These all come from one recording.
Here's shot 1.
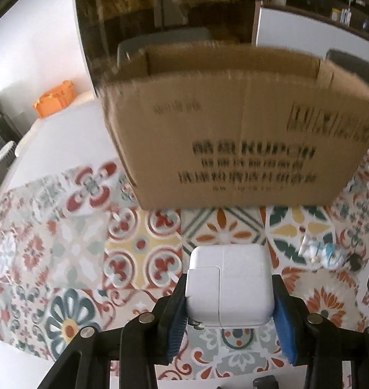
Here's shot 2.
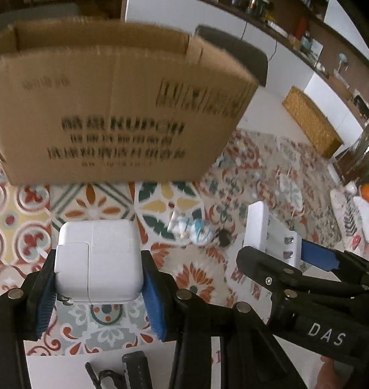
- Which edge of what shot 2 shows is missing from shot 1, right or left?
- Right.
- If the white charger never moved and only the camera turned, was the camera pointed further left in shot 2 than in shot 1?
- No.
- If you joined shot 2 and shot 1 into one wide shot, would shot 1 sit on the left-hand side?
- Yes.
